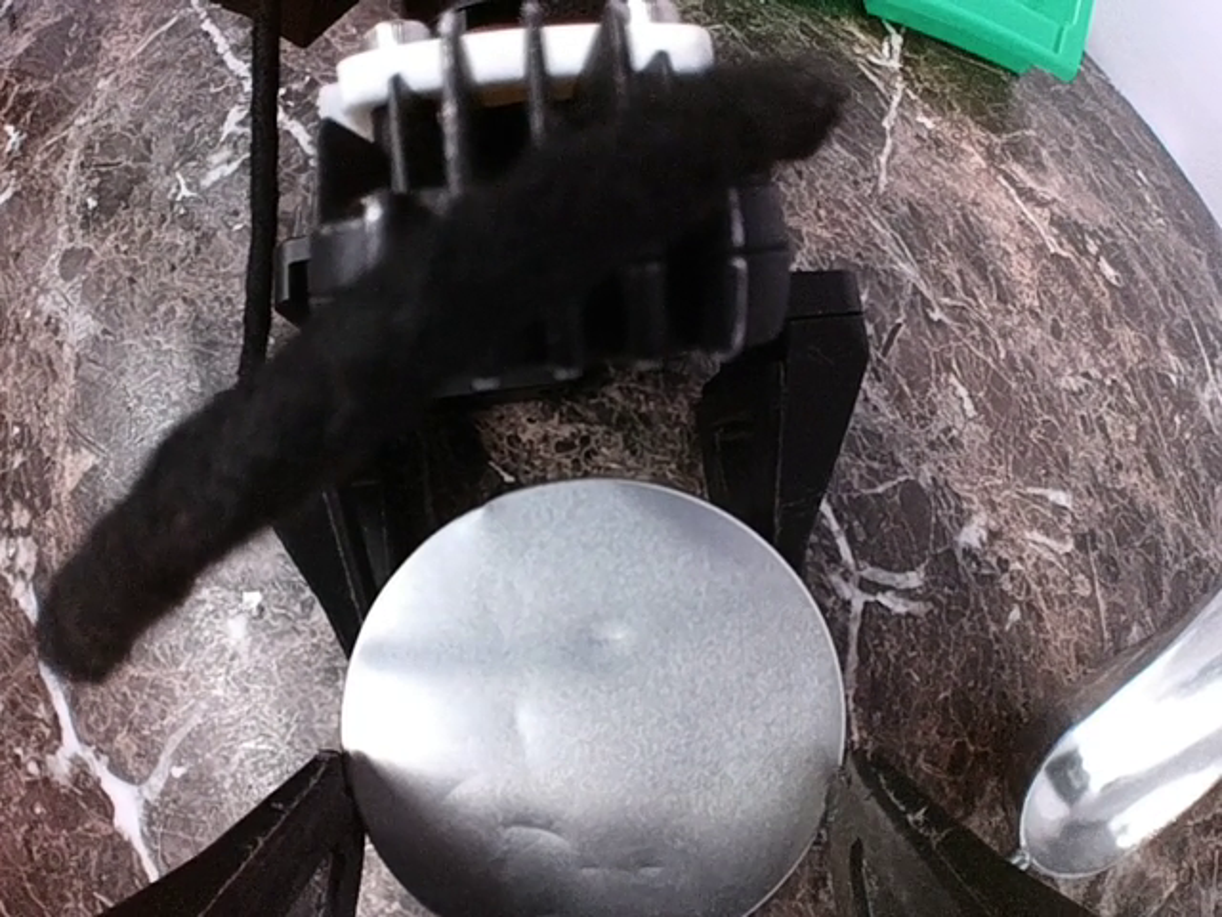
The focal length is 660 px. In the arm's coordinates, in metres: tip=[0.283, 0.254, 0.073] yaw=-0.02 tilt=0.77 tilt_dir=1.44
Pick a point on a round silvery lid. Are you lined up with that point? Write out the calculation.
Round silvery lid: pixel (596, 698)
Where the gripper would land, going straight down: (595, 792)
Gap right in the picture ≈ 0.000 m
Gap up in the picture ≈ 0.016 m
Picture right, in the arm's axes = (cos(yaw), sin(yaw)) = (cos(-0.02), sin(-0.02)) = (1.000, -0.020)
Picture up, in the arm's axes = (-sin(yaw), cos(yaw)) = (0.020, 1.000)
Move = gap right * picture right + gap up * picture up = 0.000 * (1.000, -0.020) + 0.016 * (0.020, 1.000) = (0.000, 0.016) m
Target = tip + move = (0.283, 0.254) + (0.000, 0.016) = (0.283, 0.270) m
Length of the move = sqrt(0.000^2 + 0.016^2) = 0.016 m
Lined up (within 0.02 m)? 0.016 < 0.02, so yes
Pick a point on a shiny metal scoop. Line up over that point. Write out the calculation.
Shiny metal scoop: pixel (1110, 740)
Where the gripper would land, going straight down: (595, 792)
Gap right in the picture ≈ 0.156 m
Gap up in the picture ≈ -0.015 m (measured parallel to the ground, though from here the point appears above the landing spot)
Picture right, in the arm's axes = (cos(yaw), sin(yaw)) = (cos(-0.02), sin(-0.02)) = (1.000, -0.020)
Picture up, in the arm's axes = (-sin(yaw), cos(yaw)) = (0.020, 1.000)
Move = gap right * picture right + gap up * picture up = 0.156 * (1.000, -0.020) + (-0.015) * (0.020, 1.000) = (0.156, -0.018) m
Target = tip + move = (0.283, 0.254) + (0.156, -0.018) = (0.439, 0.236) m
Length of the move = sqrt(0.156^2 + (-0.018)^2) = 0.157 m
Lined up already (within 0.02 m)? 0.157 >= 0.02, so no
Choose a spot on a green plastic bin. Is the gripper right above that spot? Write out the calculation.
Green plastic bin: pixel (1020, 37)
Where the gripper would land, going straight down: (595, 792)
Gap right in the picture ≈ 0.213 m
Gap up in the picture ≈ 0.286 m
Picture right, in the arm's axes = (cos(yaw), sin(yaw)) = (cos(-0.02), sin(-0.02)) = (1.000, -0.020)
Picture up, in the arm's axes = (-sin(yaw), cos(yaw)) = (0.020, 1.000)
Move = gap right * picture right + gap up * picture up = 0.213 * (1.000, -0.020) + 0.286 * (0.020, 1.000) = (0.219, 0.282) m
Target = tip + move = (0.283, 0.254) + (0.219, 0.282) = (0.502, 0.536) m
Length of the move = sqrt(0.219^2 + 0.282^2) = 0.357 m
Lined up (within 0.02 m)? 0.357 >= 0.02, so no
